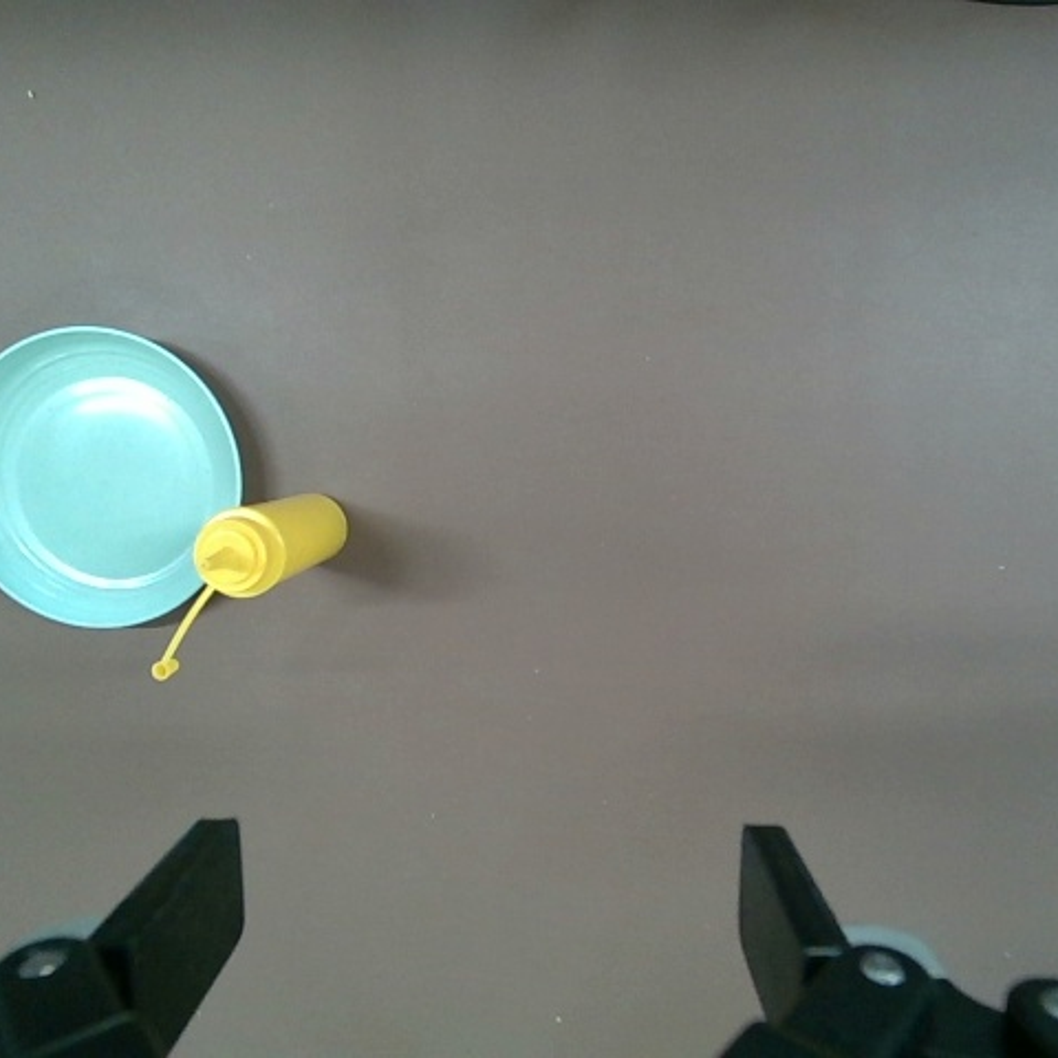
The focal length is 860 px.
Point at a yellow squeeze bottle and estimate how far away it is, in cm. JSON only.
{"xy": [272, 545], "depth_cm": 44.3}
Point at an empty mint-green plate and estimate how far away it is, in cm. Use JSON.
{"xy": [91, 474], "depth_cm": 57.8}
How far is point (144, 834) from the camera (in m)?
0.613
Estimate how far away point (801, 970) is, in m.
0.113
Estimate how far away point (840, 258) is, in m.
0.555
